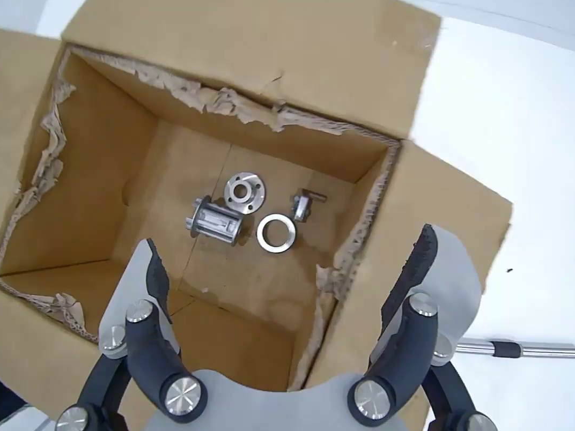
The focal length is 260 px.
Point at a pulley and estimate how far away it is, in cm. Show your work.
Pixel: (214, 223)
Edges: (193, 213), (239, 232)
Apparent size = √((239 - 193)² + (232 - 213)²) = 50 px
Actual size ≈ 5.9 cm
Distance from the camera = focal length · actual size / apparent size = 260 · 5.9 / 50 = 30.7 cm
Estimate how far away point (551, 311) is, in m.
0.309
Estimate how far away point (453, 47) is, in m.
0.333
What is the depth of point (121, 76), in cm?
22.9
